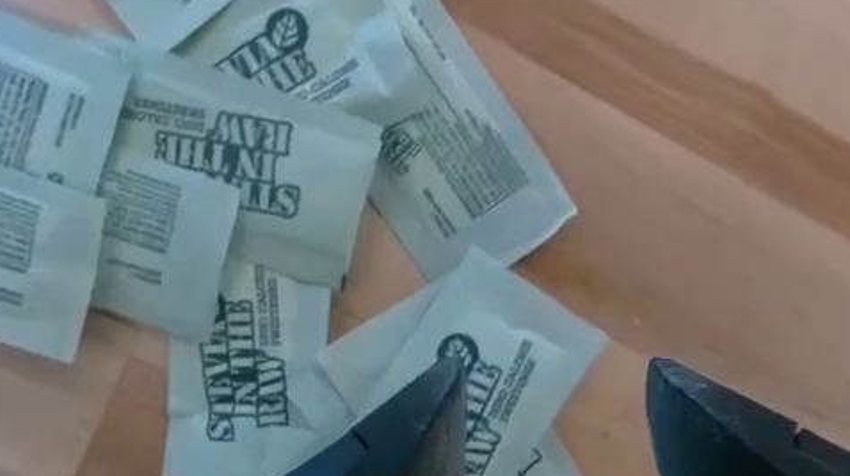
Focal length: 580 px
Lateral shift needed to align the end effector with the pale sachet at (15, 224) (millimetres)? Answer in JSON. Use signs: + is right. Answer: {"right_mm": -111}
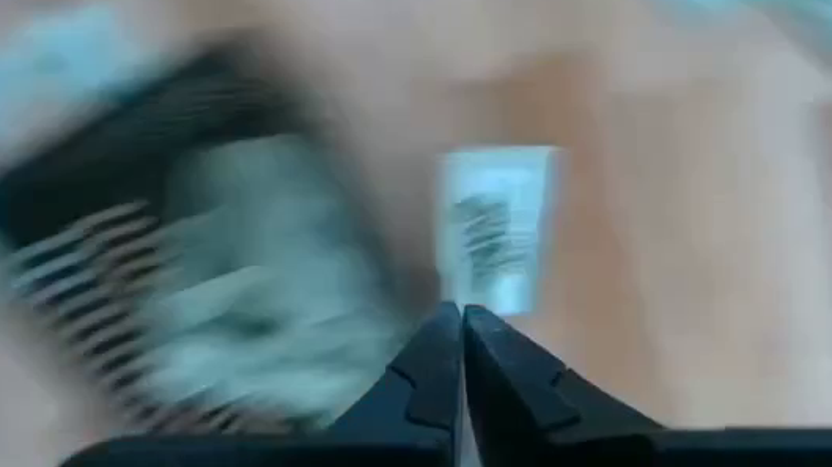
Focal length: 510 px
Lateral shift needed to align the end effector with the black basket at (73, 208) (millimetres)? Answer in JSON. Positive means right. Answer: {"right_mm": -143}
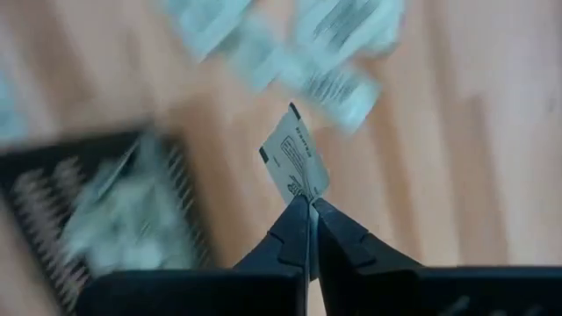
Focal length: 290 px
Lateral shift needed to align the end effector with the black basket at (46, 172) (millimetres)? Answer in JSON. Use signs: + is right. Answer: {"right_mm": -159}
